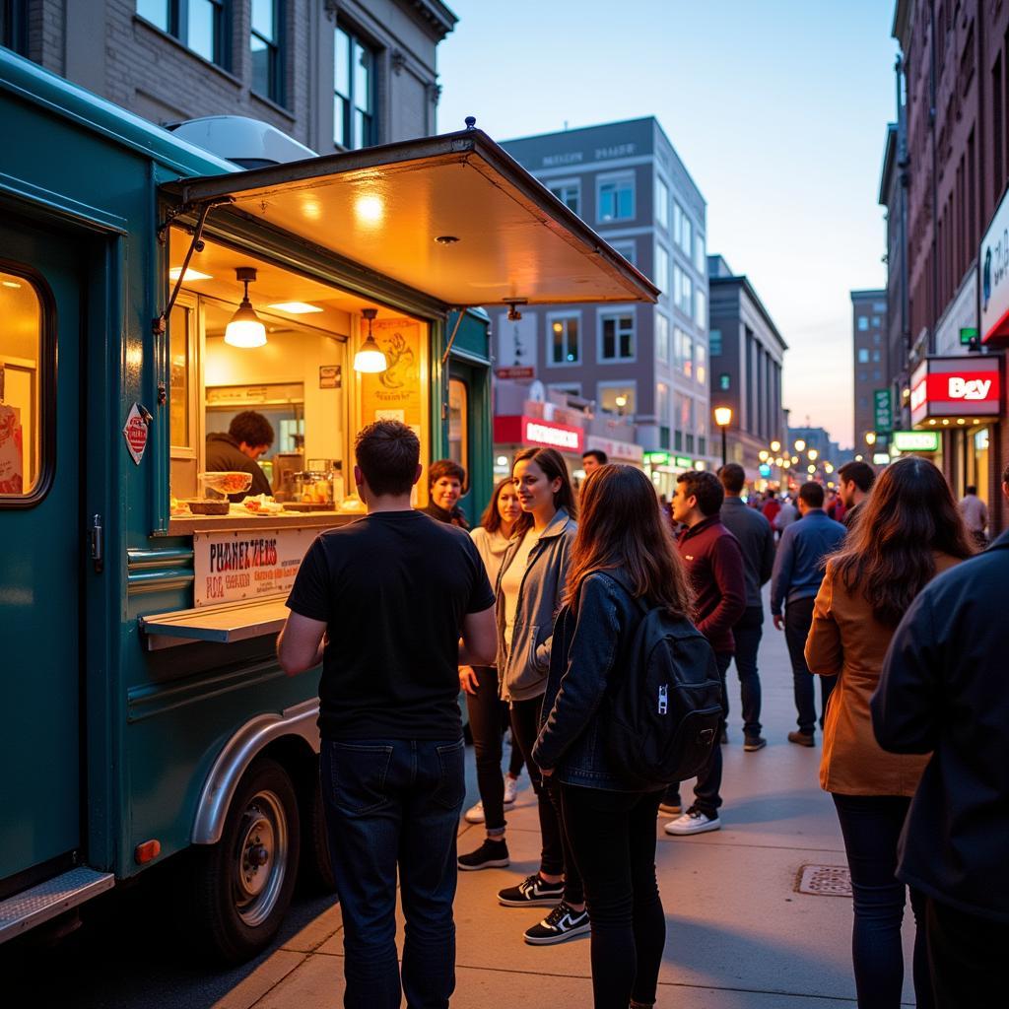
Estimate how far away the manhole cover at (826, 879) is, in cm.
485.9
